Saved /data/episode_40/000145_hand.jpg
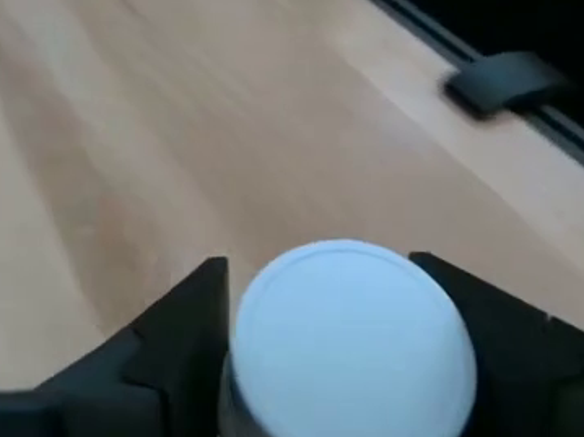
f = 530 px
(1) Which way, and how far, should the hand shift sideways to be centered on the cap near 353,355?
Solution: right by 0.2 cm
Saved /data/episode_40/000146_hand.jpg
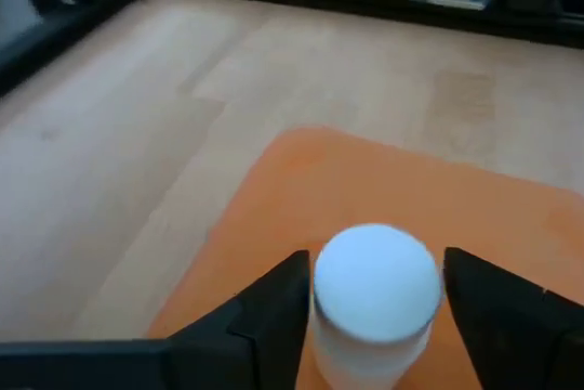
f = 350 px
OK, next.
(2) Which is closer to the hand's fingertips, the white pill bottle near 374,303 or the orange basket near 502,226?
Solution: the white pill bottle
